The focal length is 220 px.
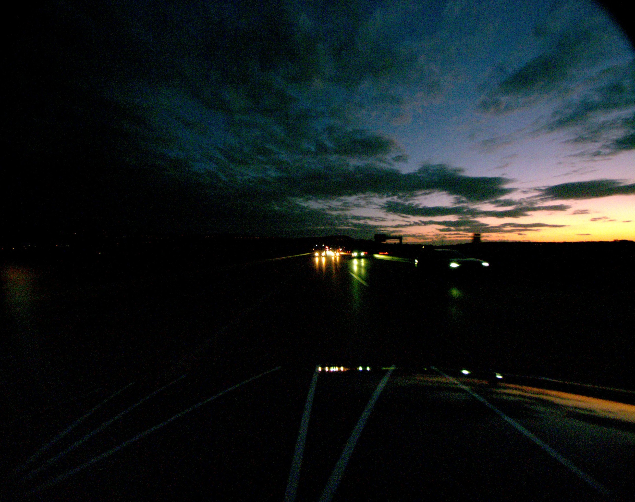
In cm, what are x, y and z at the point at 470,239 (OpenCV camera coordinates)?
(3026, -283, 4429)

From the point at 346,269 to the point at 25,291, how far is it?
78.0ft

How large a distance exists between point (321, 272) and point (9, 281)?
27167 millimetres

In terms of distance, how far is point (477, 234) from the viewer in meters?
43.9

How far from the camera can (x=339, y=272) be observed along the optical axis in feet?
54.3

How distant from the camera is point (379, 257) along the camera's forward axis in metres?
38.8

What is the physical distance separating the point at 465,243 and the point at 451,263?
3841cm

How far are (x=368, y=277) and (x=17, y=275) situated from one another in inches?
1270

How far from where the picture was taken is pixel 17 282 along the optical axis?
19308mm

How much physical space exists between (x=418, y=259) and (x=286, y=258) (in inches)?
1116

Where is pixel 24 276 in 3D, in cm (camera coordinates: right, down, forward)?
(-2719, 213, 2064)

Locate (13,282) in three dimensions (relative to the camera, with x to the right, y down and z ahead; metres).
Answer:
(-26.48, 2.55, 19.34)

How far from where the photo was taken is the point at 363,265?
23164mm

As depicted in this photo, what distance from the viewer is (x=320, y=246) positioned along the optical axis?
6546 centimetres

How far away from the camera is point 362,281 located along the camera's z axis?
11756 millimetres

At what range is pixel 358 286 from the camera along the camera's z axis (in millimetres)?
9993

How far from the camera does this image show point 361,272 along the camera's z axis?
52.7 feet
